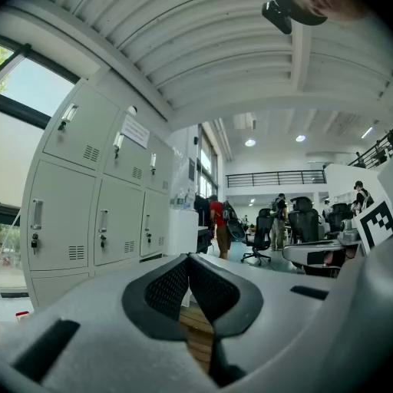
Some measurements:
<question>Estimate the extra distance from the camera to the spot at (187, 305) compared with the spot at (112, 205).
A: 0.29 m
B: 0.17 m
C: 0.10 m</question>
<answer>A</answer>
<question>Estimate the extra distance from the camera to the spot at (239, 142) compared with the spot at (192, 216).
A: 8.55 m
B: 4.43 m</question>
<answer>B</answer>
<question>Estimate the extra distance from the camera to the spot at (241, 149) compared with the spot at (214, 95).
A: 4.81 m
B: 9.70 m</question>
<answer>A</answer>
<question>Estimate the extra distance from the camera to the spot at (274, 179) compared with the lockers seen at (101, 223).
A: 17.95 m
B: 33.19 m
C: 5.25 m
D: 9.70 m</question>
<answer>C</answer>
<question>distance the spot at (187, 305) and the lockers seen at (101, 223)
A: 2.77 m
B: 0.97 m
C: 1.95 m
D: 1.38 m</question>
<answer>B</answer>
